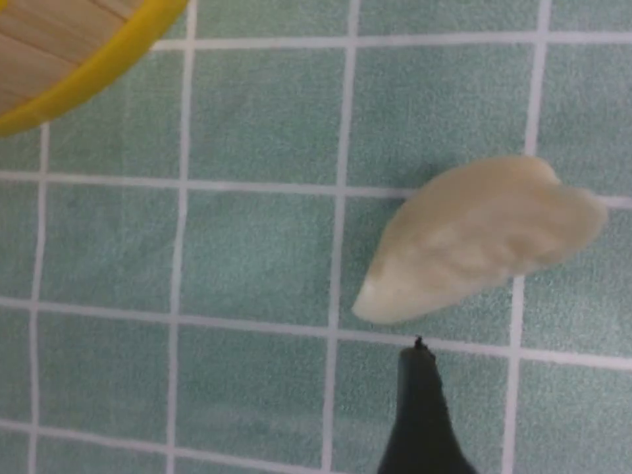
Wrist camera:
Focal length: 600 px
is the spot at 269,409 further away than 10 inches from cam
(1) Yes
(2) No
(2) No
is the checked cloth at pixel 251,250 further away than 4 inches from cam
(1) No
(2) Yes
(2) Yes
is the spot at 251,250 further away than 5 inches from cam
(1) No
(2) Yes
(2) Yes
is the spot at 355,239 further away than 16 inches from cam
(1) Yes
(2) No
(2) No
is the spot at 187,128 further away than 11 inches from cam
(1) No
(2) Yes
(1) No
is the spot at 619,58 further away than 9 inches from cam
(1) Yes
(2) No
(2) No
